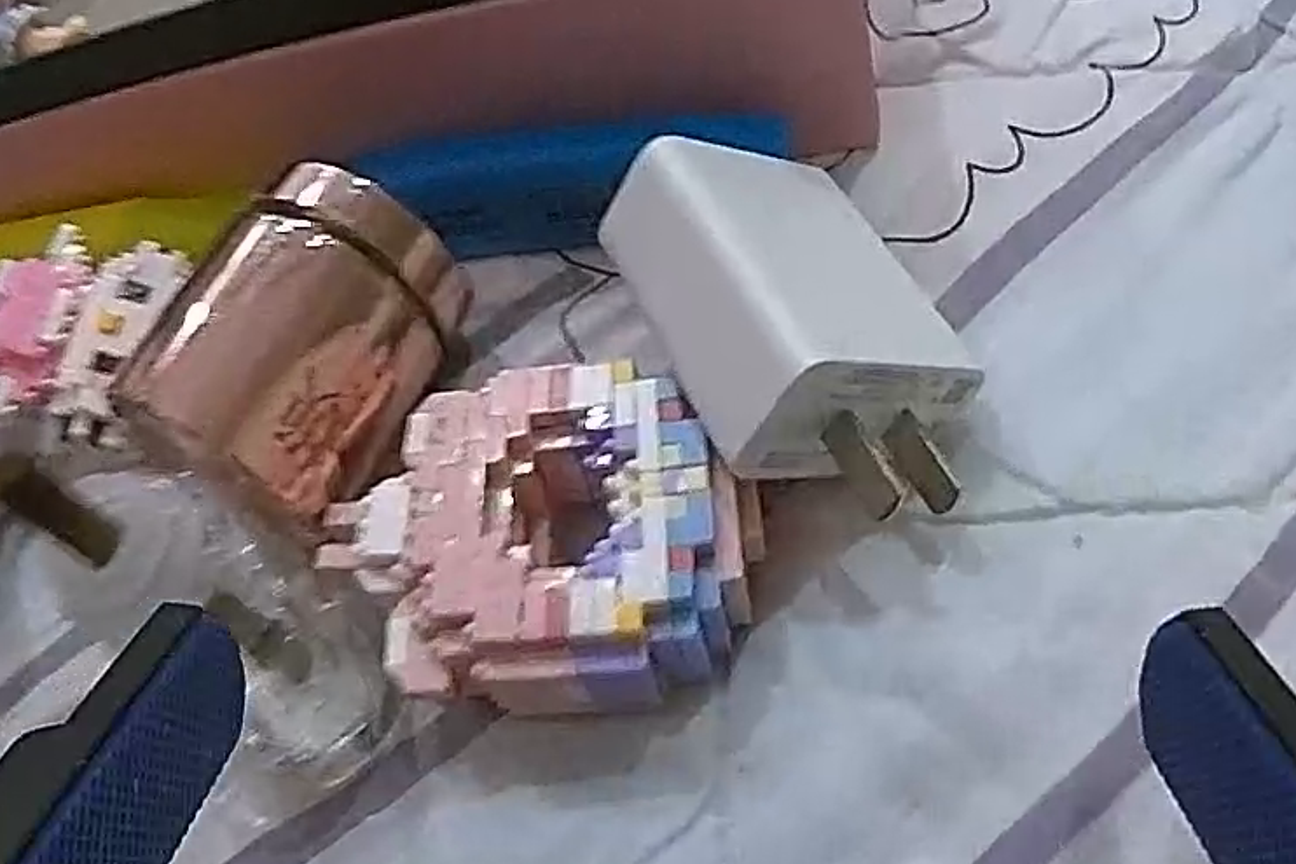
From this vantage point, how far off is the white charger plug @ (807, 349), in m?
The depth is 0.140 m.
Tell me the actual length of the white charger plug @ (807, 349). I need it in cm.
close to 6.5 cm
